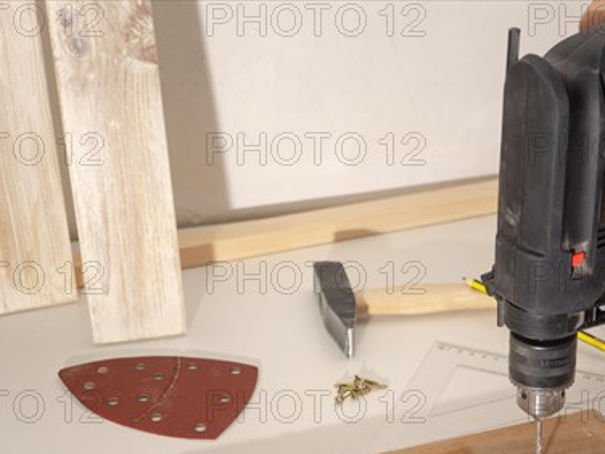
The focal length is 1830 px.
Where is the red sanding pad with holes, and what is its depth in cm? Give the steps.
Pixel: (164, 393)
Edge pixels: (66, 387), (248, 398)
Apparent size = sqrt((248 - 66)^2 + (398 - 387)^2) = 182 px
Actual size: about 14.5 cm
Distance = focal length * actual size / apparent size = 1830 * 14.5 / 182 = 145.8 cm
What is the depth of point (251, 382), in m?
1.471
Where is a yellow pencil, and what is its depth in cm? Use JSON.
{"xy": [596, 343], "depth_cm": 149.8}
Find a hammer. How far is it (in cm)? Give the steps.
Pixel: (383, 301)
Edge pixels: (317, 301), (493, 300)
Apparent size = sqrt((493 - 317)^2 + (301 - 300)^2) = 176 px
Actual size: about 14.8 cm
Distance = focal length * actual size / apparent size = 1830 * 14.8 / 176 = 153.9 cm
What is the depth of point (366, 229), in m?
1.684
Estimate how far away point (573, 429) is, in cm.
138.3
